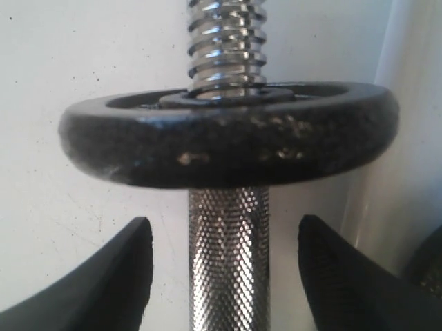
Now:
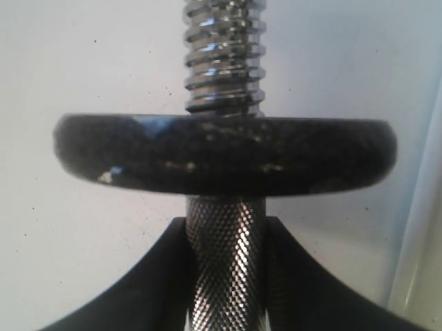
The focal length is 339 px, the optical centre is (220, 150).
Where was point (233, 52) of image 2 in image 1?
moved
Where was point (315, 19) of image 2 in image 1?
out of view
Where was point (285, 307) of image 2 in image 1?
on the gripper
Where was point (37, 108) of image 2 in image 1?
out of view
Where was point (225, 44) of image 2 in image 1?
moved
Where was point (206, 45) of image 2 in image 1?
moved
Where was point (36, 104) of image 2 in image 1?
out of view
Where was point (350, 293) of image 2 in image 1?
on the gripper
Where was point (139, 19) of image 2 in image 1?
out of view
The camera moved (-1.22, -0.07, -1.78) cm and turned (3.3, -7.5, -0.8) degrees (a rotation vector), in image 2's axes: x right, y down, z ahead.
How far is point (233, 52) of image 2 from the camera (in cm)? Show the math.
Same point in image 1: it moved, so can't triangulate
Estimated depth ≈ 8.8 cm
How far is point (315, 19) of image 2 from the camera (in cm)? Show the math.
Same point in image 1: out of view, so can't triangulate
Estimated depth ≈ 16.4 cm
